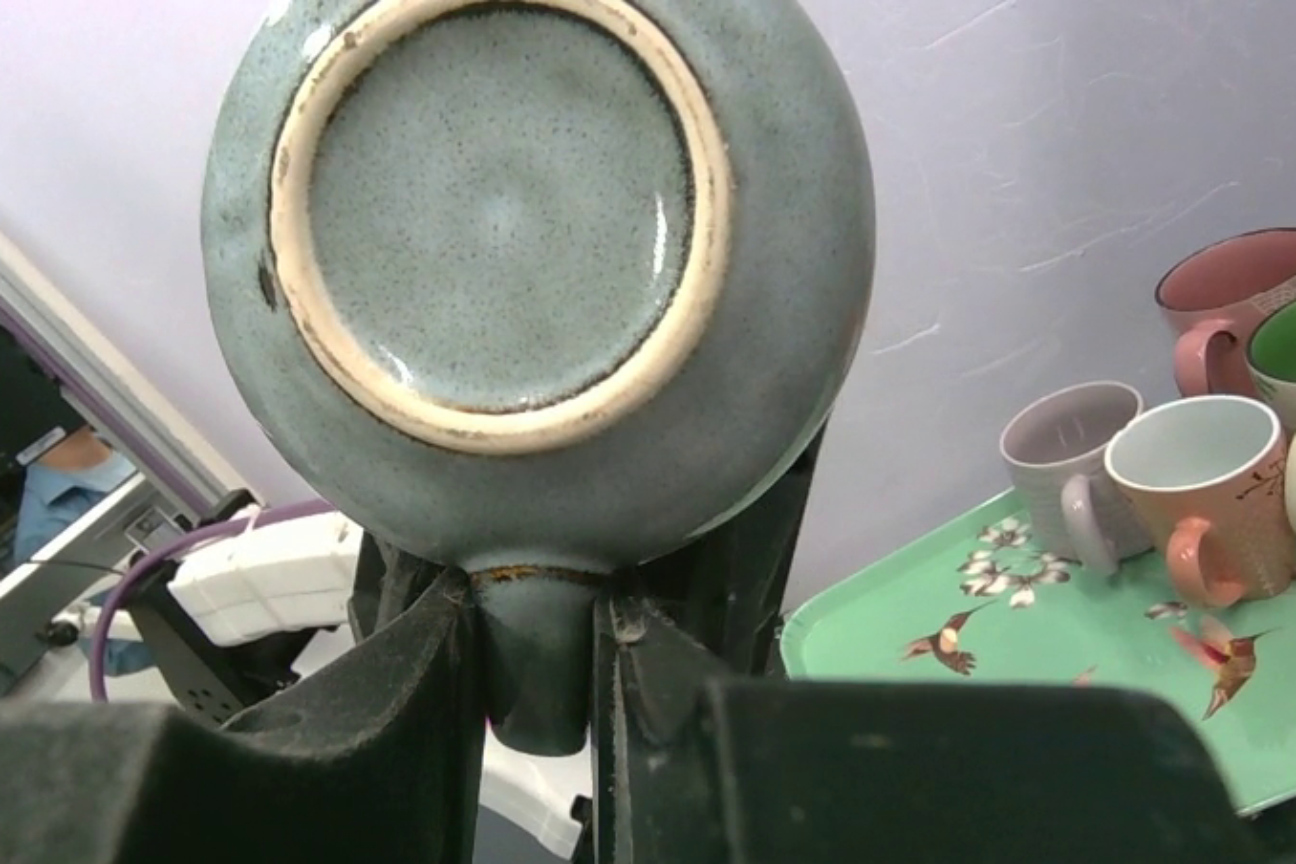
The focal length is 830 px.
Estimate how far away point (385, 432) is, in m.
0.097
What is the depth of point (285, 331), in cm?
9.4
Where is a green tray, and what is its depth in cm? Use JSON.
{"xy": [1063, 629], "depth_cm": 53.7}
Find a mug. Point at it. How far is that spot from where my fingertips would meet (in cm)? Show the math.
Where the fingertips would meet: pixel (540, 565), depth: about 14.9 cm
Mug: pixel (1199, 453), depth: about 46.3 cm
Ahead = object depth - fingertip depth = 46.3 - 14.9 = 31.4 cm
Right of the fingertips: about 35.5 cm
Down from the fingertips: about -2.5 cm
Distance = sqrt(ahead^2 + right^2 + down^2) = sqrt(31.4^2 + 35.5^2 + (-2.5)^2) = 47.5 cm
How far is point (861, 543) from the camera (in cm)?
75.2
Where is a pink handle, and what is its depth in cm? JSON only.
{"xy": [1205, 593], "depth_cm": 43.0}
